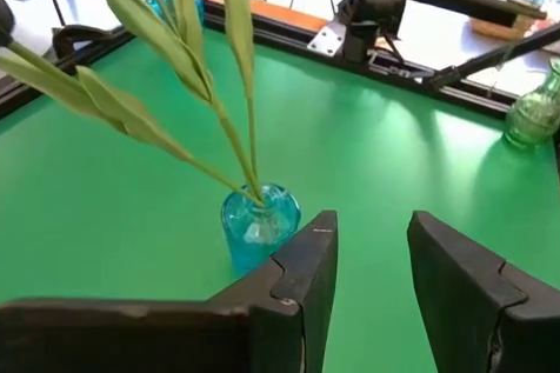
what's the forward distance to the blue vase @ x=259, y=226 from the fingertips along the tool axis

Around 195 mm

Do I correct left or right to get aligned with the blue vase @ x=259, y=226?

Left

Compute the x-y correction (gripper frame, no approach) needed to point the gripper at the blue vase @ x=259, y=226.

Left: 71 mm / down: 107 mm

